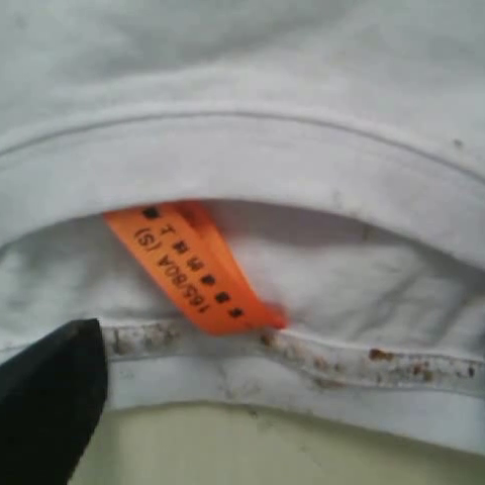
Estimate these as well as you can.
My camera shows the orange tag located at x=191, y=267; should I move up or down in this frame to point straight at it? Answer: Up
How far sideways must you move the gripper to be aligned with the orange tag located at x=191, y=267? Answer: Left: 0.9 inches
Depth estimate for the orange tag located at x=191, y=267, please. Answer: ~4.2 inches
